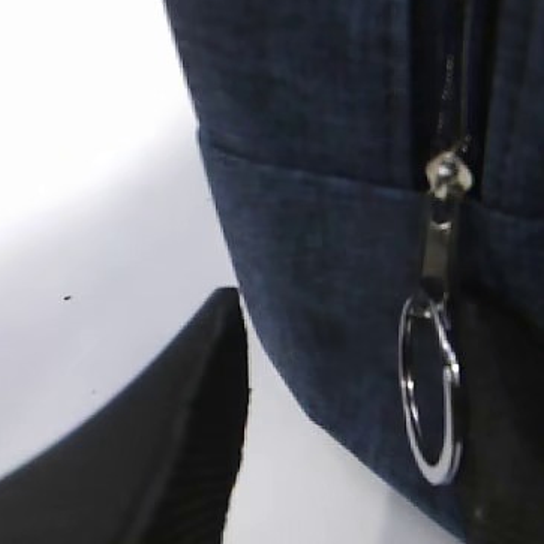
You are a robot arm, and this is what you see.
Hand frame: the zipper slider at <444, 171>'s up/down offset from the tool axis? 3.3 cm up
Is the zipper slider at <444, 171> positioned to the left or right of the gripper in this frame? right
